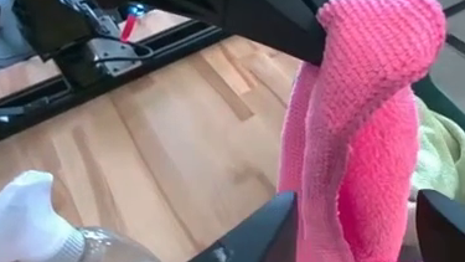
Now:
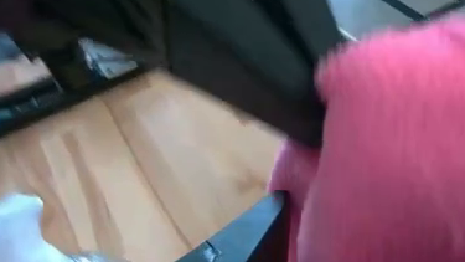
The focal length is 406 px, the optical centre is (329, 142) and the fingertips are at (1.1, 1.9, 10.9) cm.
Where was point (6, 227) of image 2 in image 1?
[23, 197]
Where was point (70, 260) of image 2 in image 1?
[76, 231]
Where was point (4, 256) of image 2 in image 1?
[18, 223]
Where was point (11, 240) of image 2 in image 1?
[25, 208]
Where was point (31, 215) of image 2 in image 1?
[43, 188]
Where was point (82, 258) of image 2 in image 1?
[88, 231]
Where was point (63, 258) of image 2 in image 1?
[71, 229]
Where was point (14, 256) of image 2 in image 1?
[27, 223]
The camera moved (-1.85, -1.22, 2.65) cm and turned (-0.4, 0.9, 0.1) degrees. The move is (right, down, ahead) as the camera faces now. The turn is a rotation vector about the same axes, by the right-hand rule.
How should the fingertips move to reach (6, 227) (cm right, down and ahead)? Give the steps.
Same point in image 1: (23, 197)
Lens distortion: small
Corrected for the turn = (23, 197) rotated by (0.4, -0.9, -0.1) degrees = (13, 195)
Shift in y = 195 − 227 = -32 px
Pixels from centre = 195 − 142 = 53 px
Depth = (focal length × move down − pixels from centre × move ahead) / shift = (406 × (-1.22) − 53 × 2.65) / (-32) = (-495.32 − 140.45) / (-32) = -635.77 / (-32) = 19.9 cm
Right of the camera ≈ -16.1 cm
Down from the camera ≈ 4.2 cm
Offset = (right, down, depth) − fingertips = (-16.1, 4.2, 19.9) − (1.1, 1.9, 10.9) = (-17.2, 2.3, 9.0) cm
If I closed now, would that point be between the fingertips? no
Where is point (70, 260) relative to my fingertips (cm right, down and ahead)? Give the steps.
Same point in image 1: (76, 231)
Lens distortion: small
Corrected for the turn = (76, 231) rotated by (0.4, -0.9, -0.1) degrees = (68, 229)
Shift in y = 229 − 260 = -31 px
Pixels from centre = 229 − 142 = 87 px
Depth = (focal length × move down − pixels from centre × move ahead) / shift = (406 × (-1.22) − 87 × 2.65) / (-31) = (-495.32 − 230.55) / (-31) = -725.87 / (-31) = 23.4 cm
Right of the camera ≈ -15.1 cm
Down from the camera ≈ 6.9 cm
Offset = (right, down, depth) − fingertips = (-15.1, 6.9, 23.4) − (1.1, 1.9, 10.9) = (-16.2, 5.0, 12.5) cm
If I closed now, would that point be between the fingertips? no
